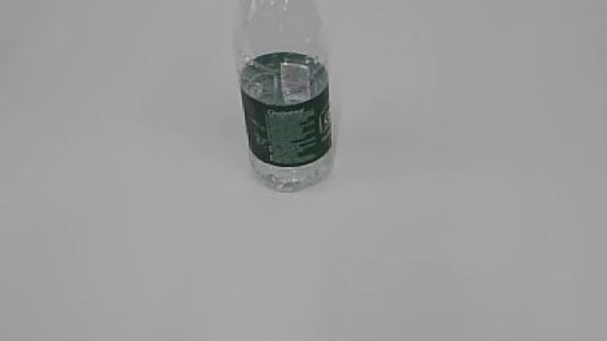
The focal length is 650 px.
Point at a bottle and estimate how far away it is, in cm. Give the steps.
Location: (280, 50)
Opposite edges: (239, 70), (326, 59)
Size in pixels = sqrt((326 - 239)^2 + (70 - 59)^2) = 88 px
Physical size: about 5.6 cm
Depth = focal length * physical size / size in pixels = 650 * 5.6 / 88 = 41.4 cm
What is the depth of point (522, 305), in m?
0.407
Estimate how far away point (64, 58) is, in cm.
56.2
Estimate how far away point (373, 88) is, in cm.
54.8
